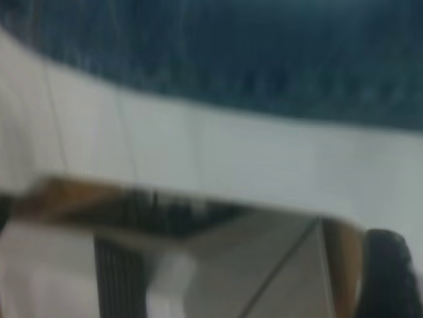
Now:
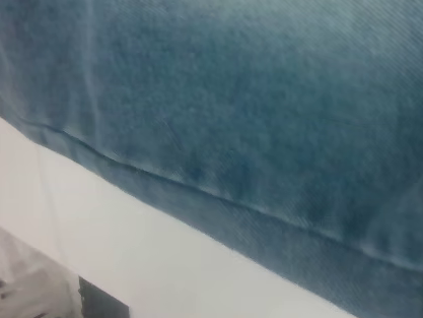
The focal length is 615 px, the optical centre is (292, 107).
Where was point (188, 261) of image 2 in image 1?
[266, 153]
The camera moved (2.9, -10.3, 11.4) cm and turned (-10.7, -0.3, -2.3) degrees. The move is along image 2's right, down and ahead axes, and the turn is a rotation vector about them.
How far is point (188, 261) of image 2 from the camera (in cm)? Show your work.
Match in image 1: (266, 153)
Lens distortion: small
Without the rotation = (266, 153) rotated by (10.7, 0.3, 2.3) degrees = (270, 37)
Shift in y = 37 - 261 = -224 px
Pixels from centre = 37 - 107 = -70 px
Depth = (focal length * move down - pixels from centre * move ahead) / shift = (615 * (-10.3) - (-70) * 11.4) / (-224) = (-6334.5 - (-798)) / (-224) = -5536.5 / (-224) = 24.7 cm
